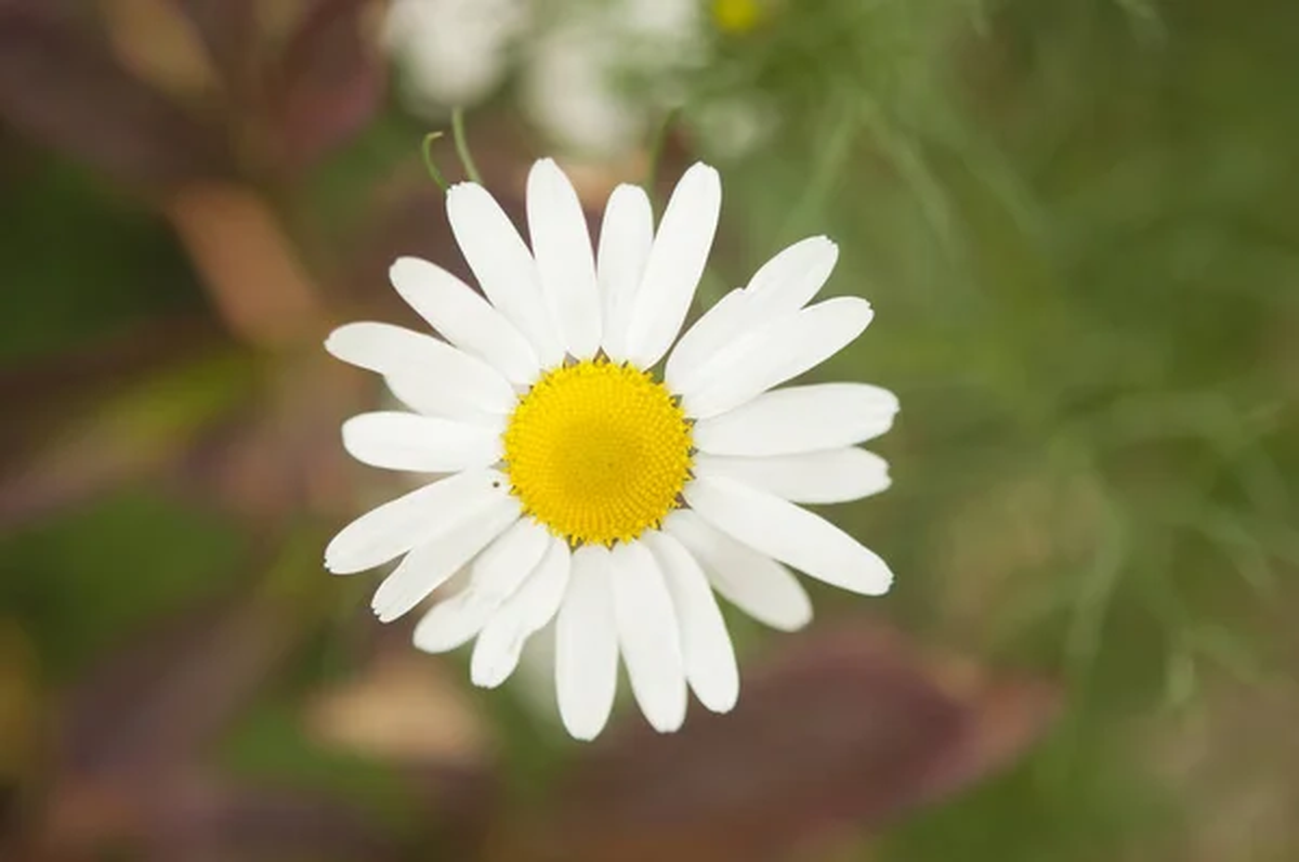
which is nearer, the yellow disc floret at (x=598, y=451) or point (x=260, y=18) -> the yellow disc floret at (x=598, y=451)
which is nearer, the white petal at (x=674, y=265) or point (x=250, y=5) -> the white petal at (x=674, y=265)
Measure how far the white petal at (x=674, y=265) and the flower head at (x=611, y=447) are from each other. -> approx. 1.4 cm
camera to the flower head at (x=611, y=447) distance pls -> approx. 15.8 cm
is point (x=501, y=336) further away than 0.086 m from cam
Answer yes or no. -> yes
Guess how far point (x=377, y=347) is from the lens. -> approx. 15.5 cm
